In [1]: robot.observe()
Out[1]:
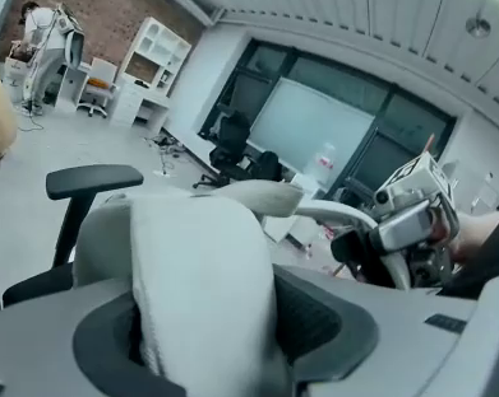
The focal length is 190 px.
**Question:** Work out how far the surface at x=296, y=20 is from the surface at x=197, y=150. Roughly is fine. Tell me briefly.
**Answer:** About 292 centimeters.

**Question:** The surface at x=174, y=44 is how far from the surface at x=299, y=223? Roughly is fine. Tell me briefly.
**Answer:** 394 centimeters

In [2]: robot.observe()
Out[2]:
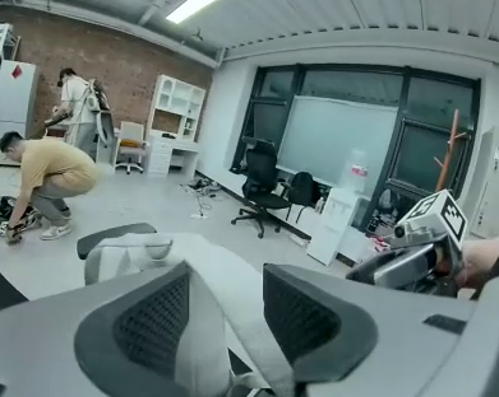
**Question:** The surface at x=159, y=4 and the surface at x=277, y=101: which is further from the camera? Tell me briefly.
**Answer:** Farther: the surface at x=277, y=101

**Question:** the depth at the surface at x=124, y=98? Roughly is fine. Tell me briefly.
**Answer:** 290 centimeters.

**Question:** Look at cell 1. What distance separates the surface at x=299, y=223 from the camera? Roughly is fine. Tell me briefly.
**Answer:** The surface at x=299, y=223 sits about 267 centimeters away.

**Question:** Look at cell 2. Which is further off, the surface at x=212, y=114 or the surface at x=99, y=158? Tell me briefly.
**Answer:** I think the surface at x=212, y=114.

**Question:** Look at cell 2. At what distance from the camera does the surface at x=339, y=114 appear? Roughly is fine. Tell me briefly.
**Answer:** Estimated at 264 centimeters.

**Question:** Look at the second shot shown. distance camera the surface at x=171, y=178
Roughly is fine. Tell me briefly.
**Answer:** That's 364 centimeters.

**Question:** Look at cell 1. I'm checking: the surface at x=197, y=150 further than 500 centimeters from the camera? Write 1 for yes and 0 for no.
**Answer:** 0

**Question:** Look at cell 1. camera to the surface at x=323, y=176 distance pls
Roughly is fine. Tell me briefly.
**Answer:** The surface at x=323, y=176 sits about 225 centimeters away.

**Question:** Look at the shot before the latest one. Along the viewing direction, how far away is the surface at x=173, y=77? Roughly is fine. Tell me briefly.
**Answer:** 332 centimeters or so.

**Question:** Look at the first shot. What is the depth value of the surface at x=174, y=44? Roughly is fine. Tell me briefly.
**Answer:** About 281 centimeters.

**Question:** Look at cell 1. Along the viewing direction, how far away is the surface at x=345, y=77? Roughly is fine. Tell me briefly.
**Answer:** About 256 centimeters.

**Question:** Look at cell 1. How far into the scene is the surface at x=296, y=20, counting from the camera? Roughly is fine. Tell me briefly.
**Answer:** Depth: 231 centimeters.

